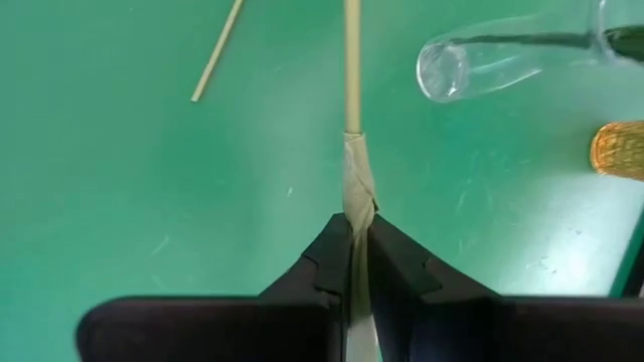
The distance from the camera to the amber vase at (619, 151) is 13.8 in.
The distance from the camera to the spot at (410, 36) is 11.2 in.
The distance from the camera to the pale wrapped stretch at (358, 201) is 3.9 in.
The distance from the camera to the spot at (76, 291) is 8.8 in.
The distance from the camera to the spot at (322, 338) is 1.4 in.
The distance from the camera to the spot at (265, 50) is 9.7 in.
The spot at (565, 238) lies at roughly 14.9 in from the camera.
